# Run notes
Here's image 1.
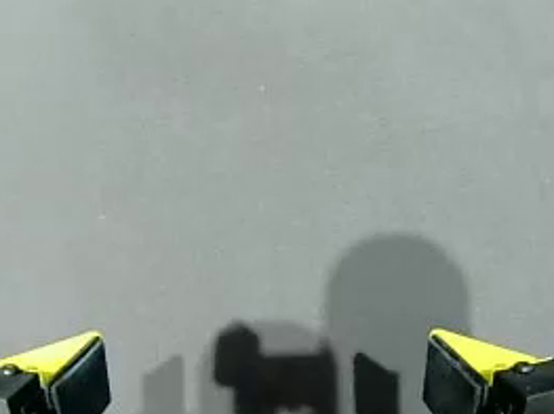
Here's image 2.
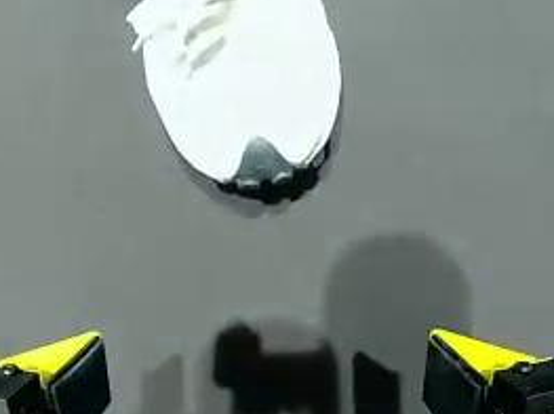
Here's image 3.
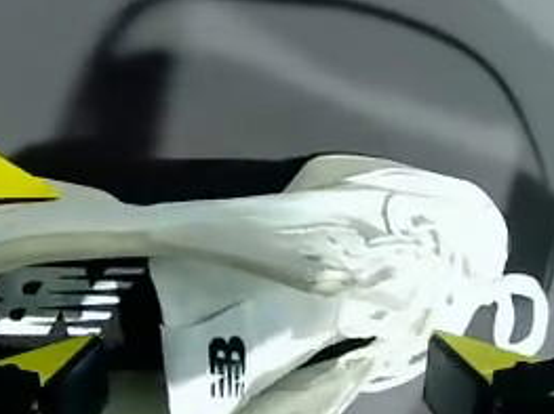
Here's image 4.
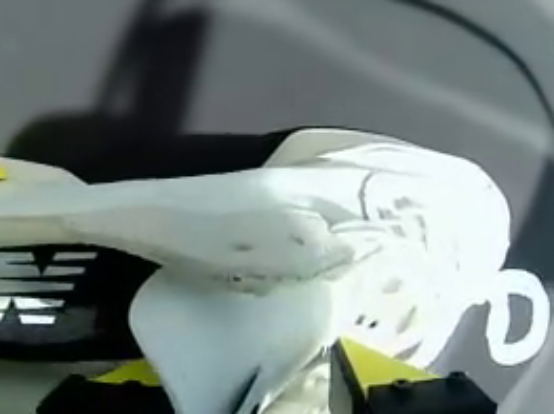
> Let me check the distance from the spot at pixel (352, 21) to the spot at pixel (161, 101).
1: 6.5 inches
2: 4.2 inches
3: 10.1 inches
2
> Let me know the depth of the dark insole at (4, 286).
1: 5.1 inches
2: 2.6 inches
1
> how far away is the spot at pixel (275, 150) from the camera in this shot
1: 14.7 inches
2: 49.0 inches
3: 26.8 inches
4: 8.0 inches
4
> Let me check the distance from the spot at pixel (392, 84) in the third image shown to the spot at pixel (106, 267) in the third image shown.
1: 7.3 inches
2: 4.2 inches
1
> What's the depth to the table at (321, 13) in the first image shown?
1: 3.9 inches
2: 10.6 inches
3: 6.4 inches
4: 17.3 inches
2
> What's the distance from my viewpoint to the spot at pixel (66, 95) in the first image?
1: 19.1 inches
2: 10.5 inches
2
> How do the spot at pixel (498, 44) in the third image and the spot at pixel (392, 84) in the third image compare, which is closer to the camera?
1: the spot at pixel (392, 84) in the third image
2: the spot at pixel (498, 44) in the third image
1
